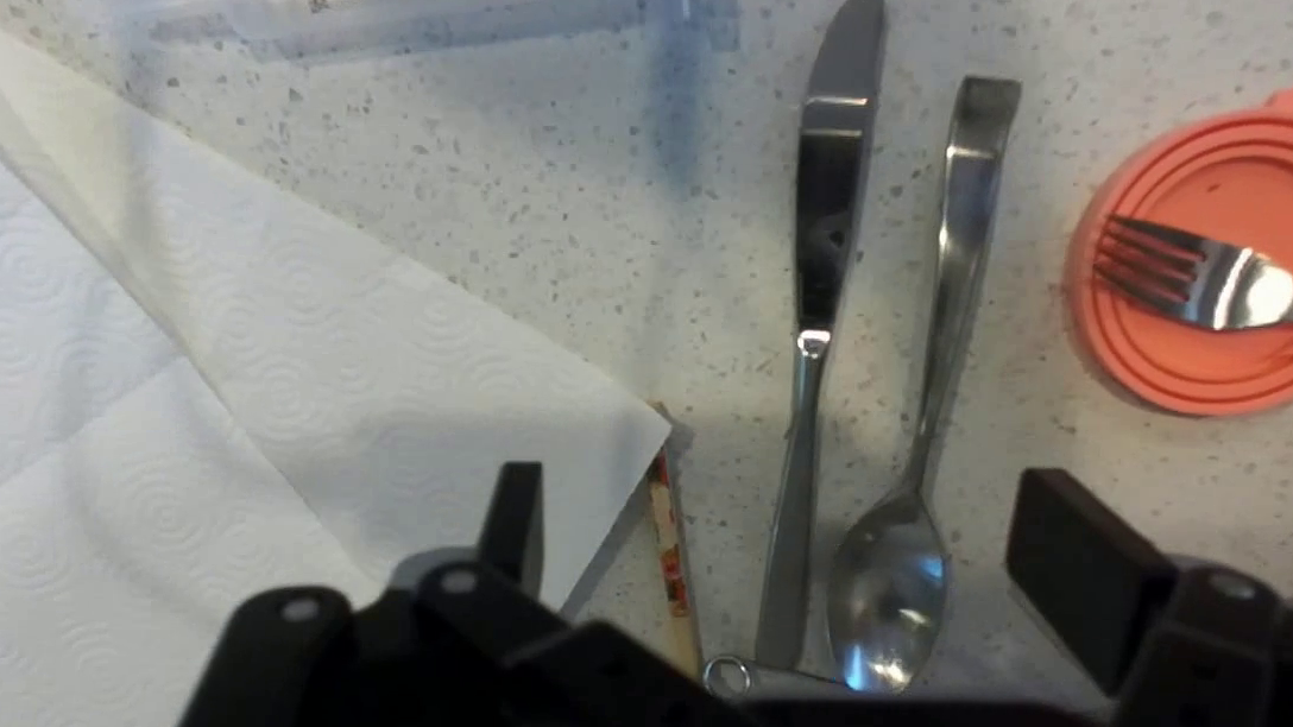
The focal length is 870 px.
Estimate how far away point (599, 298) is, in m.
0.291
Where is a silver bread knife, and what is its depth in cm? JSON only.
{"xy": [847, 67], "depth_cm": 26.1}
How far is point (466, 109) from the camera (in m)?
0.278
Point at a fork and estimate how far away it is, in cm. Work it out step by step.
Location: (1196, 278)
Endpoints: (1222, 331), (1244, 246)
Span in pixels = sqrt((1244 - 1222)**2 + (331 - 246)**2) = 88 px
Physical span ~ 2.6 cm
Depth = focal length * physical span / span in pixels = 870 * 2.6 / 88 = 25.7 cm
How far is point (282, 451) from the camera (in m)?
0.311
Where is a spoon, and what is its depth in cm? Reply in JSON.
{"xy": [889, 577], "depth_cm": 28.8}
